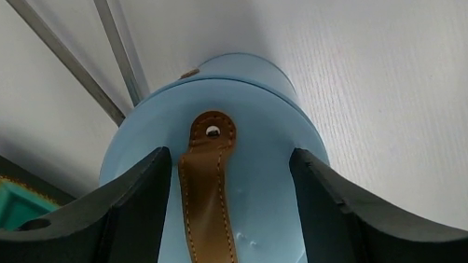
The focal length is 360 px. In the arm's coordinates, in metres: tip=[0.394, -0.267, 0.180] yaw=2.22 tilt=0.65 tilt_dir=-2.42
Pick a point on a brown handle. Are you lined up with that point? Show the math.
Brown handle: at (208, 211)
Where the gripper would land if lowered vertically: (234, 156)
Gap right in the picture ≈ -0.011 m
Gap up in the picture ≈ -0.022 m
Picture right, in the arm's axes = (cos(yaw), sin(yaw)) = (cos(2.22), sin(2.22)) = (-0.605, 0.797)
Picture up, in the arm's axes = (-sin(yaw), cos(yaw)) = (-0.797, -0.605)
Move = gap right * picture right + gap up * picture up = -0.011 * (-0.605, 0.797) + (-0.022) * (-0.797, -0.605) = (0.024, 0.005) m
New position = tip + move = (0.394, -0.267) + (0.024, 0.005) = (0.418, -0.262) m
Distance to move = sqrt(0.024^2 + 0.005^2) = 0.025 m
Lined up (within 0.02 m)? 0.025 >= 0.02, so no
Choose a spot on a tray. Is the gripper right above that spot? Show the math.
Tray: at (9, 202)
Where the gripper would land if lowered vertically: (234, 156)
Gap right in the picture ≈ -0.222 m
Gap up in the picture ≈ -0.111 m
Picture right, in the arm's axes = (cos(yaw), sin(yaw)) = (cos(2.22), sin(2.22)) = (-0.605, 0.797)
Picture up, in the arm's axes = (-sin(yaw), cos(yaw)) = (-0.797, -0.605)
Move = gap right * picture right + gap up * picture up = -0.222 * (-0.605, 0.797) + (-0.111) * (-0.797, -0.605) = (0.223, -0.110) m
New position = tip + move = (0.394, -0.267) + (0.223, -0.110) = (0.617, -0.377) m
Distance to move = sqrt(0.223^2 + (-0.110)^2) = 0.249 m
Lined up (within 0.02 m)? 0.249 >= 0.02, so no
